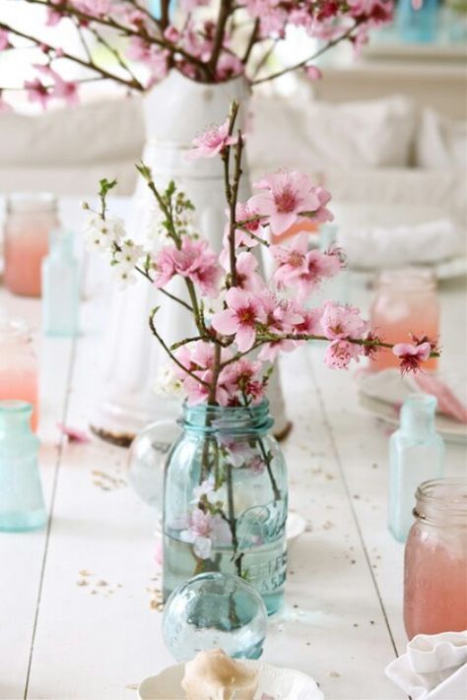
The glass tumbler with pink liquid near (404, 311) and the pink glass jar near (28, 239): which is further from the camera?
The pink glass jar.
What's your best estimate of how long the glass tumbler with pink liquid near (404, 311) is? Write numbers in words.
Twelve centimetres.
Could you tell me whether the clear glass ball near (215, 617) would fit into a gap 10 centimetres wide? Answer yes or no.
Yes.
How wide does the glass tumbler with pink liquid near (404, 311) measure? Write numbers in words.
Eight centimetres.
